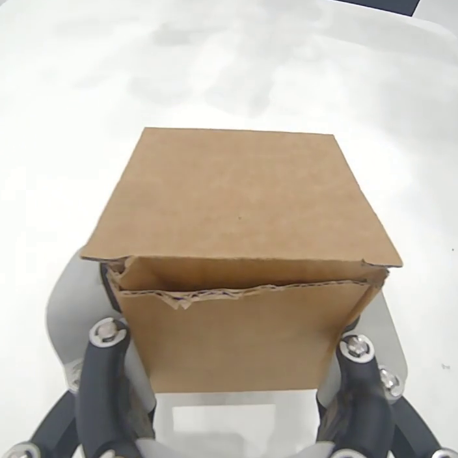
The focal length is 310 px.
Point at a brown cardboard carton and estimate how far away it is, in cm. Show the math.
Location: (242, 249)
Edge pixels: (95, 259), (399, 259)
Span in the image = 399 - 95 = 304 px
Actual span ≈ 8.0 cm
Depth = focal length * actual span / span in the image = 310 * 8.0 / 304 = 8.2 cm
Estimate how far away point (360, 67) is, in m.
0.34
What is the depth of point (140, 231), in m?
0.09
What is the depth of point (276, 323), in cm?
9.5
